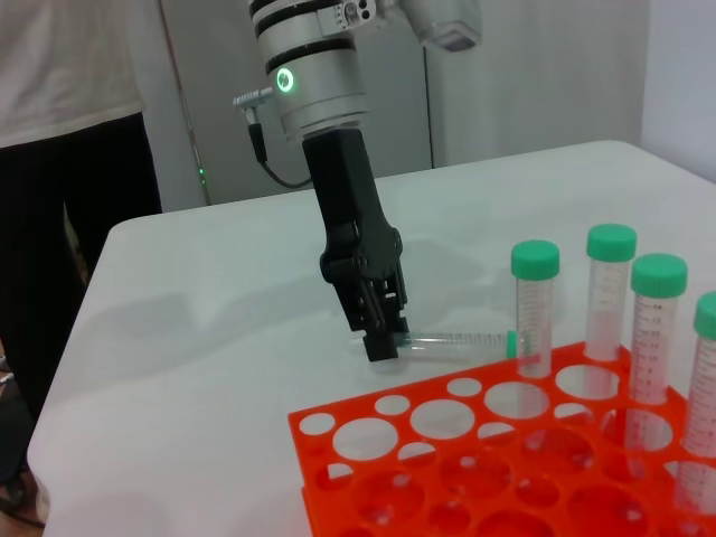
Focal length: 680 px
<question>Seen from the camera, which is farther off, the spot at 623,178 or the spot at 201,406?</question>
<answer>spot at 623,178</answer>
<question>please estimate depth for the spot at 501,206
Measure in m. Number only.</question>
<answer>0.693</answer>
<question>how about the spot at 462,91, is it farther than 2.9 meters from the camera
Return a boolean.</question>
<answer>false</answer>
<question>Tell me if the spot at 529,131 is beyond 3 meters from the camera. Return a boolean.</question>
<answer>false</answer>
